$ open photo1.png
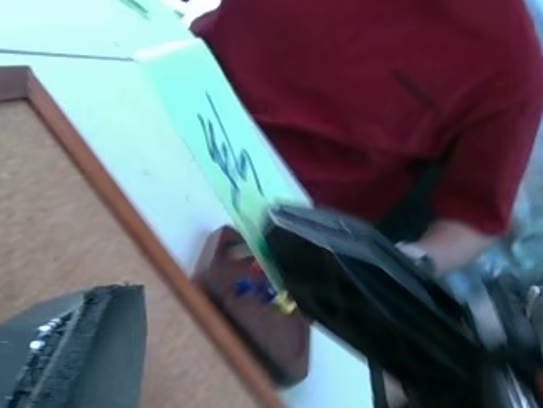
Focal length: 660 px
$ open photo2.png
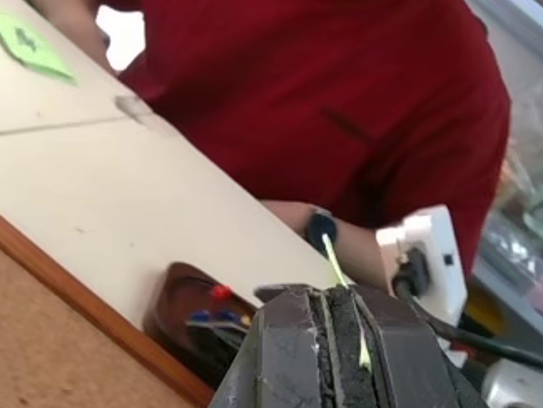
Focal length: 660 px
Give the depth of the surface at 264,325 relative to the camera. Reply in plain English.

The surface at 264,325 is at a depth of 78mm.

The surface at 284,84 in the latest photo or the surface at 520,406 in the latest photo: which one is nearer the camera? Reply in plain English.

Comparing the surface at 284,84 in the latest photo with the surface at 520,406 in the latest photo, the nearer to the camera is the surface at 520,406 in the latest photo.

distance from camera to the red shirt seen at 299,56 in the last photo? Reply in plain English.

As far as I can tell, the red shirt seen at 299,56 in the last photo is 773mm from the camera.

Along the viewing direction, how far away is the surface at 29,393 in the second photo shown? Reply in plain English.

The distance between the lens and the surface at 29,393 in the second photo shown is 244mm.

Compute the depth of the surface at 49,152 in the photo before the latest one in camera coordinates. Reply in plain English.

The distance from the camera to the surface at 49,152 in the photo before the latest one comes out to 303mm.

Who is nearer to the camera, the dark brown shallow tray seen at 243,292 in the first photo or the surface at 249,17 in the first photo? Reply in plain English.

Between the surface at 249,17 in the first photo and the dark brown shallow tray seen at 243,292 in the first photo, the nearer to the camera turns out to be the dark brown shallow tray seen at 243,292 in the first photo.

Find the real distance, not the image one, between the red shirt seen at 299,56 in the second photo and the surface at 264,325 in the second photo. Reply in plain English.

The straight-line distance between the red shirt seen at 299,56 in the second photo and the surface at 264,325 in the second photo is 719mm.

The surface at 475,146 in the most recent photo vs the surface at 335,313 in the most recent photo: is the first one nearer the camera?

no

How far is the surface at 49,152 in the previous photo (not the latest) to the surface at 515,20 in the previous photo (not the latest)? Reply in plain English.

In the real scene, the surface at 49,152 in the previous photo (not the latest) and the surface at 515,20 in the previous photo (not the latest) are separated by 722mm, point to point.

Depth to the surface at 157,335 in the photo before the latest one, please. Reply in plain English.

The depth at the surface at 157,335 in the photo before the latest one is 284mm.

